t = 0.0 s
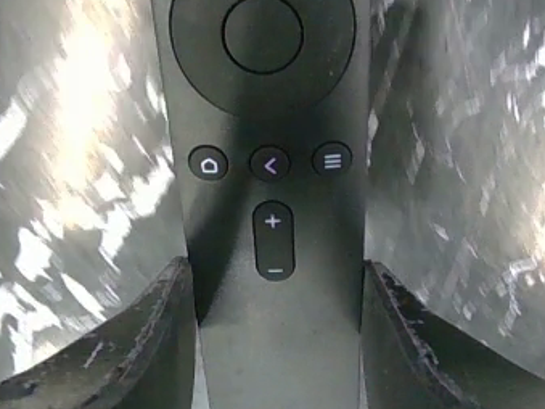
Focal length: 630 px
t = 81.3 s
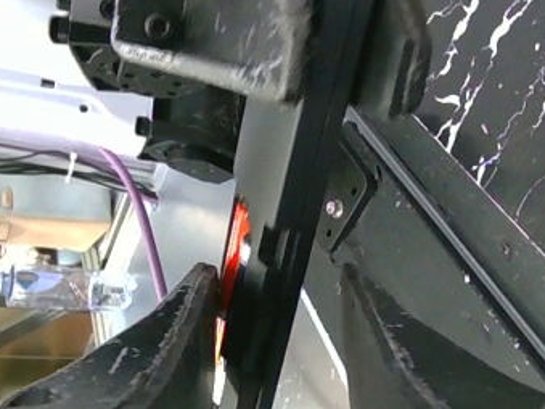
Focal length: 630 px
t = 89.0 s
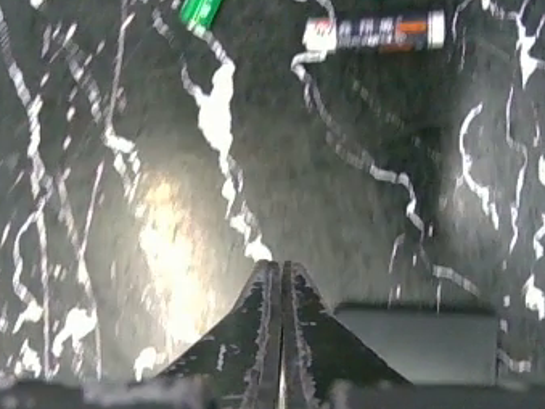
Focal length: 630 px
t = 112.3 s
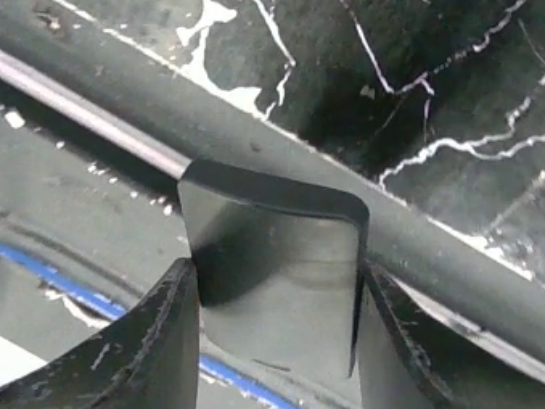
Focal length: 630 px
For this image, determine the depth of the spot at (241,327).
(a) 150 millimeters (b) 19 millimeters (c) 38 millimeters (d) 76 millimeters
(a) 150 millimeters
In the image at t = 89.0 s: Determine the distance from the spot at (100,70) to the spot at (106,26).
15 millimeters.
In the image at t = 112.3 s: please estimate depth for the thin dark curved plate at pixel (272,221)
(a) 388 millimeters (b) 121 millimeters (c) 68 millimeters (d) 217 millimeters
(b) 121 millimeters
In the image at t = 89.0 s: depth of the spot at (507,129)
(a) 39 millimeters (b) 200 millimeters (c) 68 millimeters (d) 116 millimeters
(b) 200 millimeters
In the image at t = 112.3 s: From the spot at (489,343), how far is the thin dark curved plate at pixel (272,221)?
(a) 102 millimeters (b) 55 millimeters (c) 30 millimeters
(a) 102 millimeters
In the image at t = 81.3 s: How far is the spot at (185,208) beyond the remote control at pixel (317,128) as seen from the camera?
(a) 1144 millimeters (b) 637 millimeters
(b) 637 millimeters
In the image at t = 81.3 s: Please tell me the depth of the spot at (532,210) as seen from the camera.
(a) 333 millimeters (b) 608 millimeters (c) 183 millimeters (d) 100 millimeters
(a) 333 millimeters
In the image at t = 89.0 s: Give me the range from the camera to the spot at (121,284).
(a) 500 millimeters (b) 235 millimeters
(b) 235 millimeters
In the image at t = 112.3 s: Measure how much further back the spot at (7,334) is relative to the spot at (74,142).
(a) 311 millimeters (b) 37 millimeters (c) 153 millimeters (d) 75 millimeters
(d) 75 millimeters
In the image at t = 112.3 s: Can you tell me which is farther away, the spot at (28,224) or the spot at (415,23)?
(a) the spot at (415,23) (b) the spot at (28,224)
(b) the spot at (28,224)
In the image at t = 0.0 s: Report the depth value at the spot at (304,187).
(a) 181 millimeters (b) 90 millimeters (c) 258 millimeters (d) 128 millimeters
(d) 128 millimeters
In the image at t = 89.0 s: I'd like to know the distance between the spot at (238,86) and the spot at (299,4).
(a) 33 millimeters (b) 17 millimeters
(a) 33 millimeters
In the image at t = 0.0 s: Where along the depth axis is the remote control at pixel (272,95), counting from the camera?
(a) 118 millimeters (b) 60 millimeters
(a) 118 millimeters
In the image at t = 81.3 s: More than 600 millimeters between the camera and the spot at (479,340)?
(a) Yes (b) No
(b) No
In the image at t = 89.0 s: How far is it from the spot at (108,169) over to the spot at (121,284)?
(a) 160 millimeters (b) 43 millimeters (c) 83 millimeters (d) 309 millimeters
(b) 43 millimeters
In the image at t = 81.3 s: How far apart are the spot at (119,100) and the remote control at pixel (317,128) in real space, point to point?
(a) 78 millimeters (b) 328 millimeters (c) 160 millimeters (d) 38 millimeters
(b) 328 millimeters
